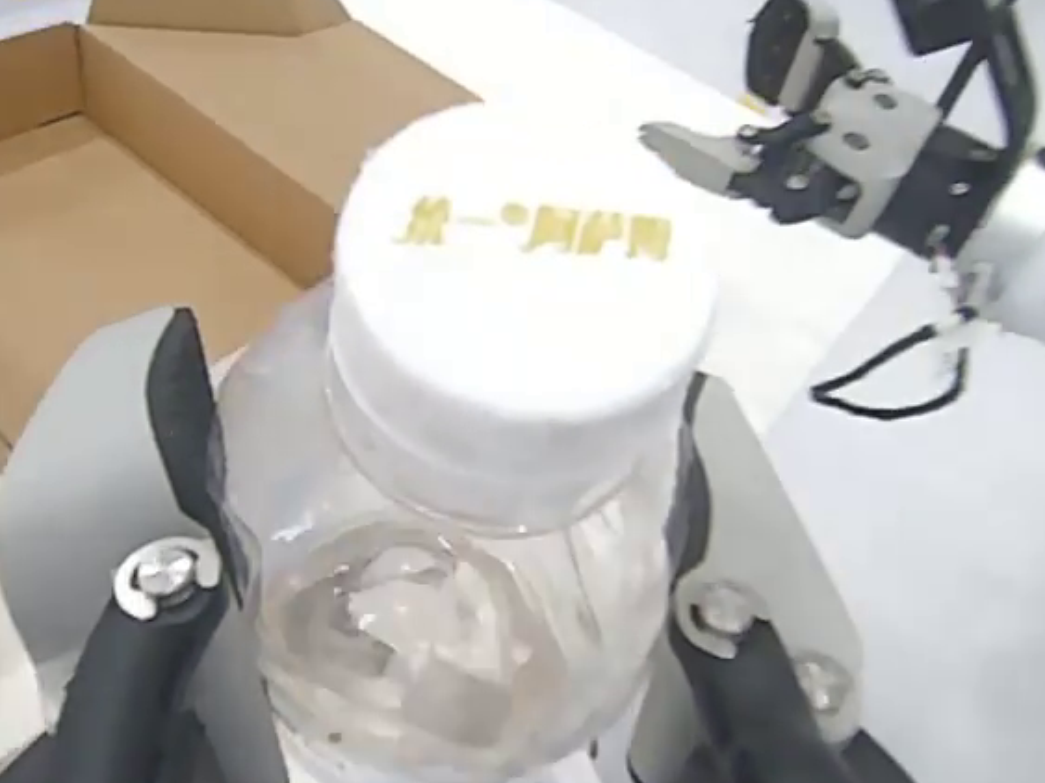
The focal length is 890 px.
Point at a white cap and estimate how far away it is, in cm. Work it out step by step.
Pixel: (513, 327)
Edge pixels: (334, 275), (694, 365)
Size in the image = sqrt((694 - 334)^2 + (365 - 275)^2) = 371 px
Actual size ≈ 3.4 cm
Distance = focal length * actual size / size in the image = 890 * 3.4 / 371 = 8.2 cm
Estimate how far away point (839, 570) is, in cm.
143.0
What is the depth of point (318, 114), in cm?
59.5
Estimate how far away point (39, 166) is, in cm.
56.6
